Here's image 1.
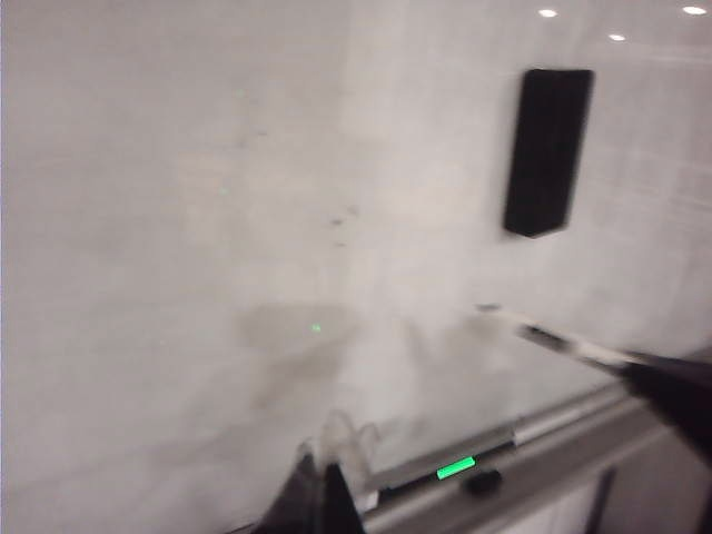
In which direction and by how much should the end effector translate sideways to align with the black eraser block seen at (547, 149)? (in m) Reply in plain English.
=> The left-right offset of the black eraser block seen at (547, 149) with respect to the end effector is 0.145 m right.
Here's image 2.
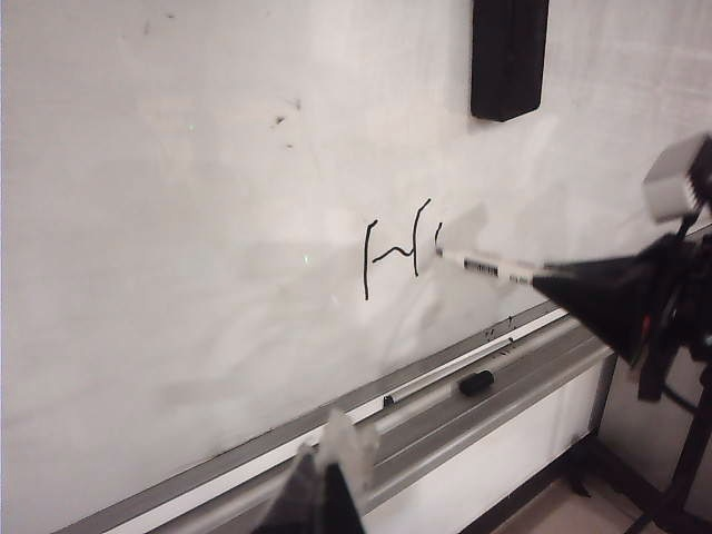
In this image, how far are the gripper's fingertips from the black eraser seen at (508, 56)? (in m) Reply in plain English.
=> The gap between the jaw tips and the black eraser seen at (508, 56) is about 0.290 m.
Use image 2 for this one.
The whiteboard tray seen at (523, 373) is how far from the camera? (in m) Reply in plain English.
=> The photo places the whiteboard tray seen at (523, 373) at a depth of 0.507 m.
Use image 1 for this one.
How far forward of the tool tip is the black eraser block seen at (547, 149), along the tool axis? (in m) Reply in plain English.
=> The fingertips would draw level with the black eraser block seen at (547, 149) after a forward move of 0.222 m.
